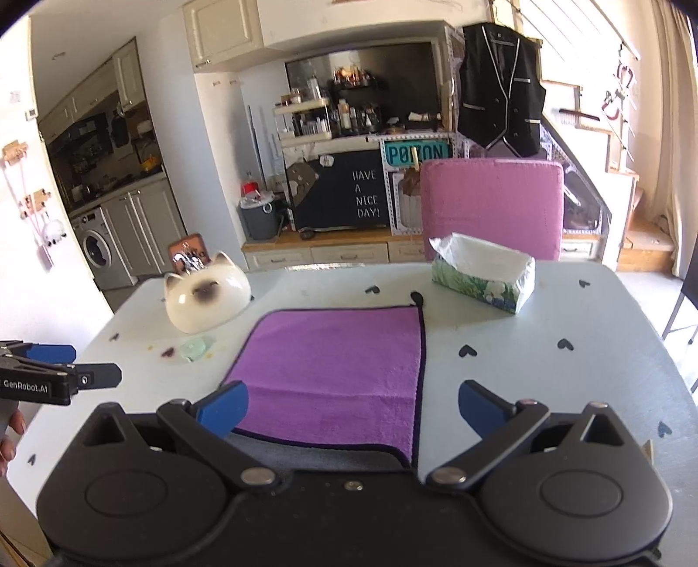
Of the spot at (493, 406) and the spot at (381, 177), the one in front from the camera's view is the spot at (493, 406).
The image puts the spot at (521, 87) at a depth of 117.2 cm.
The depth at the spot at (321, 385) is 42.7 cm.
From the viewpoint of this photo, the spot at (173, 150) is 171.0 cm away.
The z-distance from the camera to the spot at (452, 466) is 5.9 cm.
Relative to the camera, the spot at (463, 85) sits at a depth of 125.1 cm.
